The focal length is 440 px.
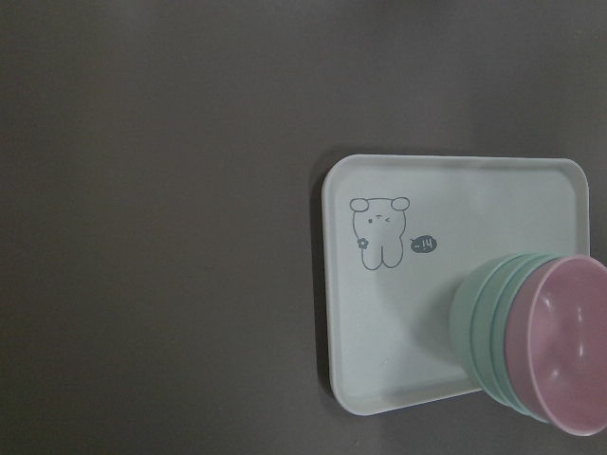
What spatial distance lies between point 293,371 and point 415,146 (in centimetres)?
22.4

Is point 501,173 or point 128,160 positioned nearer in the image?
point 128,160

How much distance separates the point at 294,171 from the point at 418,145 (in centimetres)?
12.4

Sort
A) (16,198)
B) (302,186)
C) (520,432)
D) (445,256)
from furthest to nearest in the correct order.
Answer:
(520,432) → (445,256) → (302,186) → (16,198)

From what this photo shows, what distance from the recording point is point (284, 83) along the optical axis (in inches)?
13.91

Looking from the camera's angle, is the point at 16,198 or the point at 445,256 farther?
the point at 445,256

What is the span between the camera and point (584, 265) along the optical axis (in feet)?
1.153

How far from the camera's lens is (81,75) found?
0.983 ft

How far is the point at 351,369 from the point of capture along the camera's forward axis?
378 millimetres

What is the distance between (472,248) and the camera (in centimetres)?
42.5

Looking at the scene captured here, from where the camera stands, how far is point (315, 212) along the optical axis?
0.365m

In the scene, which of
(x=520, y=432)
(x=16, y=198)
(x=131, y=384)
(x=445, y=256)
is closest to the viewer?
(x=16, y=198)

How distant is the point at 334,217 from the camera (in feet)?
1.212

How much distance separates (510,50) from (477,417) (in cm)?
36.5

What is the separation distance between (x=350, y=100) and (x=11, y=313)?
0.973 feet

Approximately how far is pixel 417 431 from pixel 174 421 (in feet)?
0.719

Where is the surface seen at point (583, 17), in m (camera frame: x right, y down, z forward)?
(0.305, -0.232, 0.478)

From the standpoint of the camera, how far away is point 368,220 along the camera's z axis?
0.383m

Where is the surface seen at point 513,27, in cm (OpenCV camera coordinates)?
(21.0, -20.4, 44.1)

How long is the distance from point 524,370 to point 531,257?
96mm

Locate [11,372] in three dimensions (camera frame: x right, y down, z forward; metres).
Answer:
(-0.191, 0.093, 0.287)

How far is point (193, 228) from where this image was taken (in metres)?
0.329
